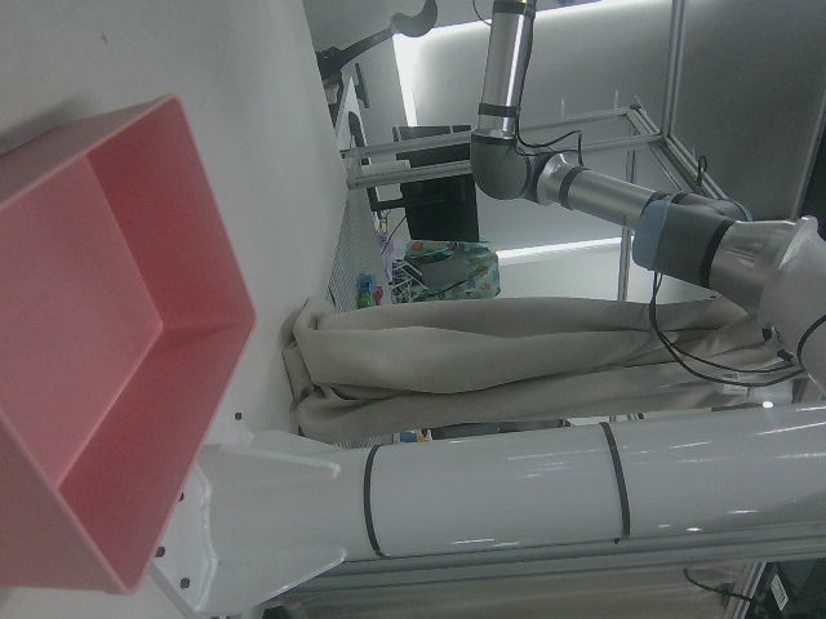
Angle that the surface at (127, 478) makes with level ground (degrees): 89°
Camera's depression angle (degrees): 6°
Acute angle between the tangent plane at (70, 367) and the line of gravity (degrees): 89°
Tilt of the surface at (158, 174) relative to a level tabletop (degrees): 89°
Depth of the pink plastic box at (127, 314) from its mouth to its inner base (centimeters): 9.7 cm
